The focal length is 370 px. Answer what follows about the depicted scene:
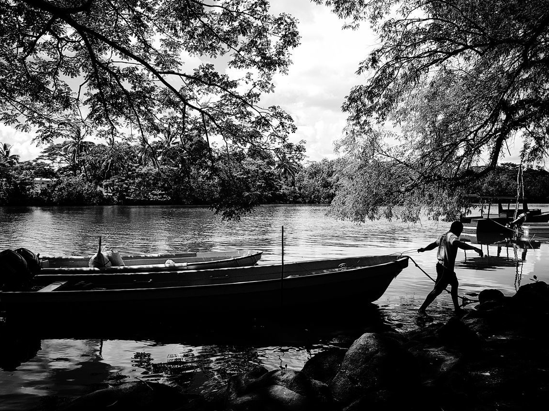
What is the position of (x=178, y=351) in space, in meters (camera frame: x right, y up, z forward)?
(-1.91, -2.91, 7.45)

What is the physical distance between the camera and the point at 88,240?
86.5 feet

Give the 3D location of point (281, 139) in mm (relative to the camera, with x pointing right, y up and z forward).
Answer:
(195, 1689, 9414)

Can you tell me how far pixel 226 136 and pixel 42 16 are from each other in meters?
4.64

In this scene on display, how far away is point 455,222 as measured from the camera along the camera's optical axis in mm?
8016

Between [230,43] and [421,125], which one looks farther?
[421,125]

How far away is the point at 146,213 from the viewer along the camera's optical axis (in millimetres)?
52082

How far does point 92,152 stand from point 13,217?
39.5 m

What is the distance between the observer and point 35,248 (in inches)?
867

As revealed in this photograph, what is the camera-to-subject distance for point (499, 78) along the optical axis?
9.51 metres

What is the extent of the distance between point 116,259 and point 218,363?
21.7ft

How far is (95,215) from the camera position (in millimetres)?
47085

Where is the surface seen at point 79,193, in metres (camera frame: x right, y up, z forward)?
(-34.53, 2.20, 66.39)

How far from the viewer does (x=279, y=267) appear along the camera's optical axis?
37.1ft

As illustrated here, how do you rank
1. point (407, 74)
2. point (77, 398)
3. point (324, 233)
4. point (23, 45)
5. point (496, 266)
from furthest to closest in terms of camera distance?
point (324, 233) > point (496, 266) > point (407, 74) > point (23, 45) > point (77, 398)

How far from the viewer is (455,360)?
4.92 m

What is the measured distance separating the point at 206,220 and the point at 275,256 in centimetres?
2536

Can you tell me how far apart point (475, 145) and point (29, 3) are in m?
10.5

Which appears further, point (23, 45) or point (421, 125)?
point (421, 125)

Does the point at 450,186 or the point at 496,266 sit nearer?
the point at 450,186

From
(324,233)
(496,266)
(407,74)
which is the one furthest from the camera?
(324,233)

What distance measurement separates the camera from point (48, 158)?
66460mm

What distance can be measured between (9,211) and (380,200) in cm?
5511
